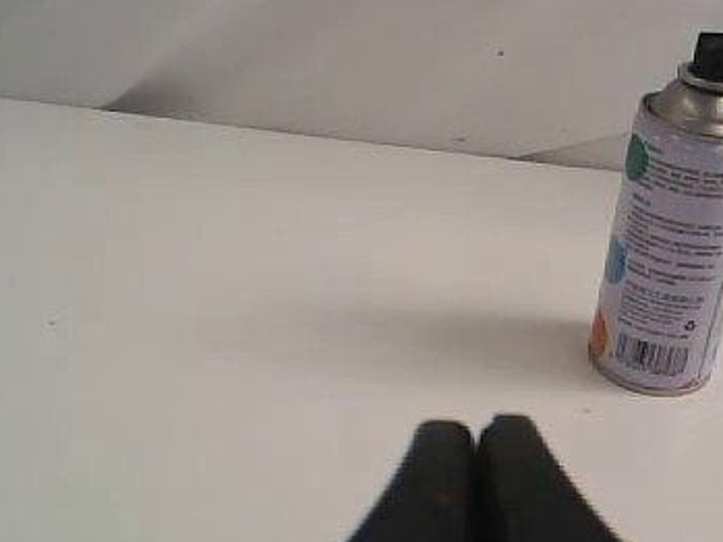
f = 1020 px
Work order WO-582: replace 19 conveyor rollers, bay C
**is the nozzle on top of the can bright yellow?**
no, it's black

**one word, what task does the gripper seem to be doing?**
grasping

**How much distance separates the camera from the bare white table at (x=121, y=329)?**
499 mm

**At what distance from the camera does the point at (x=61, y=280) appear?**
536 mm

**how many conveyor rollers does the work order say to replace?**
19 rollers

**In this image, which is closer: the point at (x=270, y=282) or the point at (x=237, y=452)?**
the point at (x=237, y=452)

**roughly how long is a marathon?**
A marathon is about 42.2 km long.

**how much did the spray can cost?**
can't tell from the photo

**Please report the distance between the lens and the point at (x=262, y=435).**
434 mm

